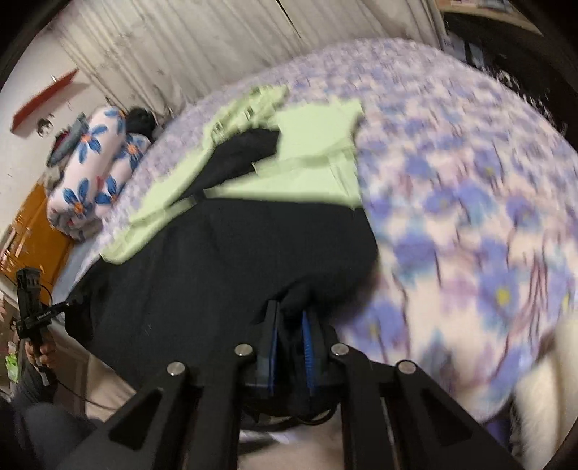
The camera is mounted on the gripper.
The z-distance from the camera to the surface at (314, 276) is 16.6 cm.
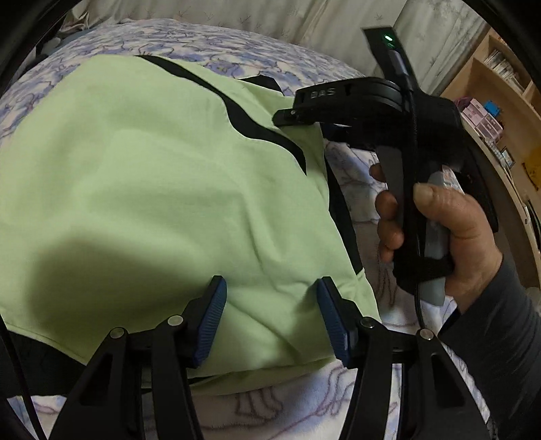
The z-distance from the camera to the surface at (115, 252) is 7.5 cm.
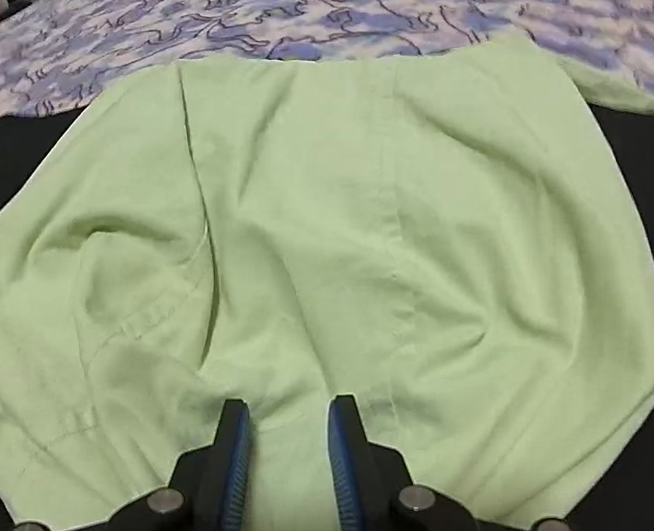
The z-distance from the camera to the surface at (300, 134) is 18.2 cm.
